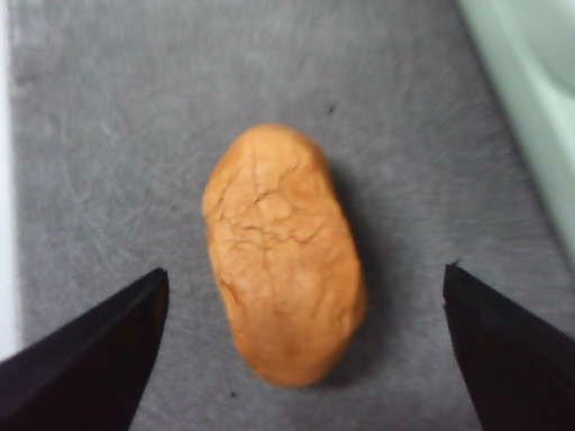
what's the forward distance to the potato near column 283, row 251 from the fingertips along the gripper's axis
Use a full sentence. Along the gripper's pointing direction, the potato near column 283, row 251 lies ahead of the fingertips by 3.9 cm.
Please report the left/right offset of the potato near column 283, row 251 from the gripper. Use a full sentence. The lateral shift required before the jaws line up with the potato near column 283, row 251 is 0.8 cm left.
